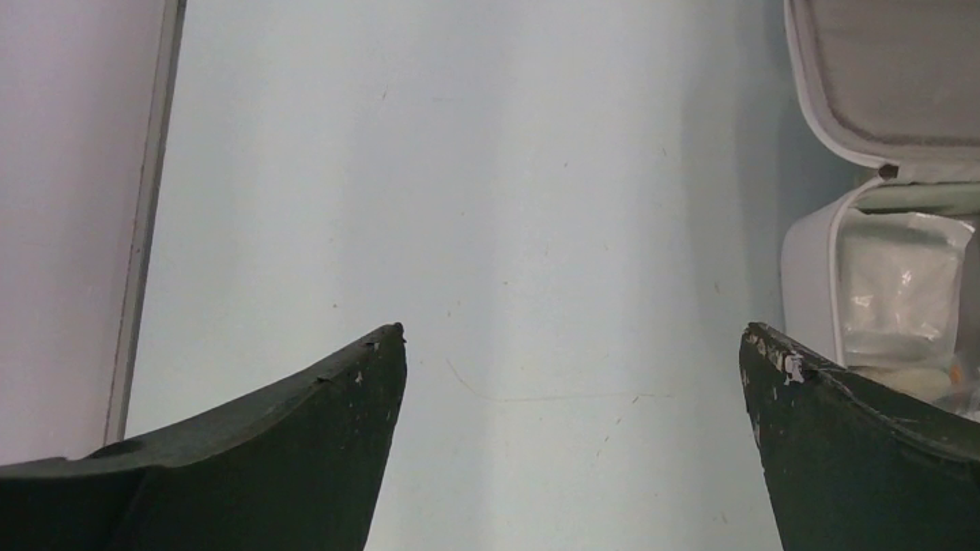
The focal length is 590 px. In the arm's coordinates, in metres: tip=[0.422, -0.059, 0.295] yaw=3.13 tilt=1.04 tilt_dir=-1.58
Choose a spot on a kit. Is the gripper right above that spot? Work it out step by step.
Kit: pixel (807, 256)
Going straight down, the gripper lands at: (575, 355)
Offset right in the picture ~ 0.153 m
Offset up in the picture ~ 0.063 m
Picture right, in the arm's axes = (cos(yaw), sin(yaw)) = (cos(3.13), sin(3.13)) = (-1.000, 0.012)
Picture up, in the arm's axes = (-sin(yaw), cos(yaw)) = (-0.012, -1.000)
Move = offset right * picture right + offset up * picture up = 0.153 * (-1.000, 0.012) + 0.063 * (-0.012, -1.000) = (-0.154, -0.061) m
New position = tip + move = (0.422, -0.059) + (-0.154, -0.061) = (0.268, -0.120) m
Distance to move = sqrt((-0.154)**2 + (-0.061)**2) = 0.166 m
Lined up (within 0.02 m)? 0.166 >= 0.02, so no
